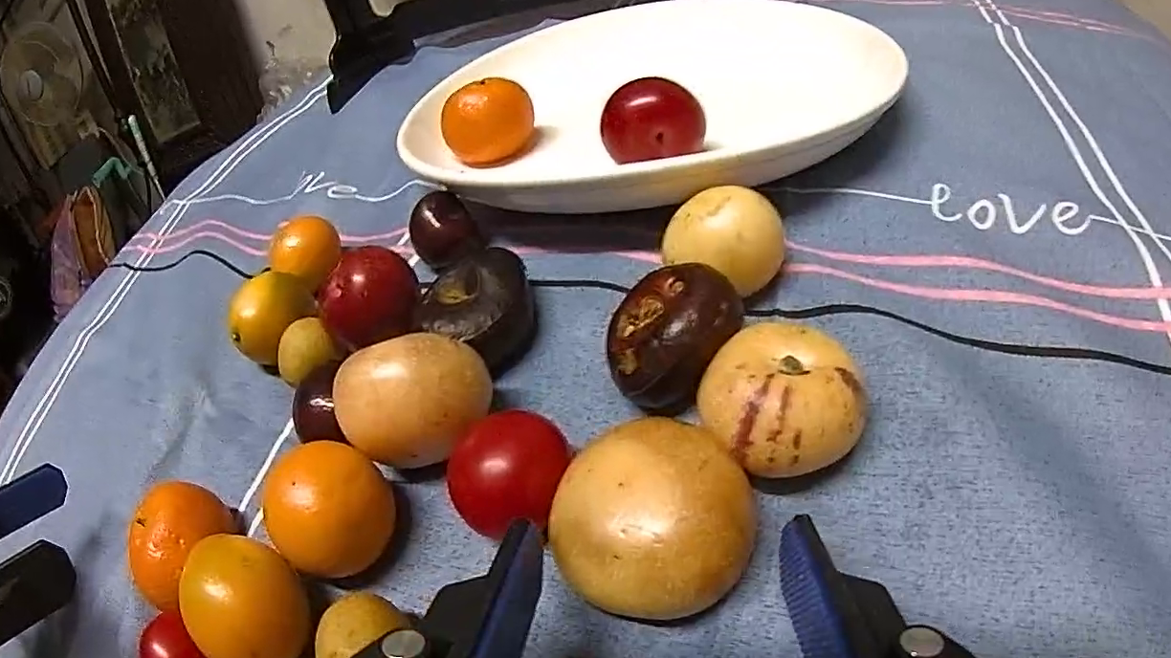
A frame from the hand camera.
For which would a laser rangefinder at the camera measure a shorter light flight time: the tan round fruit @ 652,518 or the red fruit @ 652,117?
The tan round fruit.

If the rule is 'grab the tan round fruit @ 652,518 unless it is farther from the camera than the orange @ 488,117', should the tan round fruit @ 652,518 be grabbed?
Yes.

